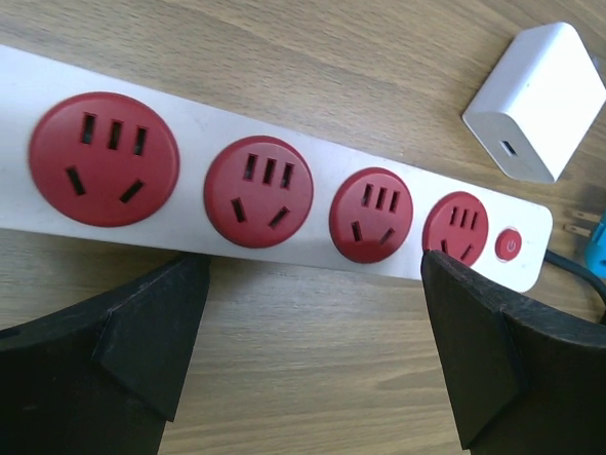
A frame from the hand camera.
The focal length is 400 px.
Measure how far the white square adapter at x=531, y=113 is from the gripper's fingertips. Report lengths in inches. My estimate: 4.7 inches.
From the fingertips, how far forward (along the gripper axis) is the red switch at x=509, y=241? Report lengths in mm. 27 millimetres.
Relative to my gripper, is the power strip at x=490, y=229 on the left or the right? Right, no doubt.
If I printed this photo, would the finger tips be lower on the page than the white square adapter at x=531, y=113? Yes.
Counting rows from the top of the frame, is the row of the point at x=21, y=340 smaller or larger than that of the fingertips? The row number is larger for the point at x=21, y=340.
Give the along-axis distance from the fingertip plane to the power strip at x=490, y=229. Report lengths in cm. About 2.9 centimetres.
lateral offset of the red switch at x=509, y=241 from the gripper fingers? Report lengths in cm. Maybe 9.0 centimetres right.
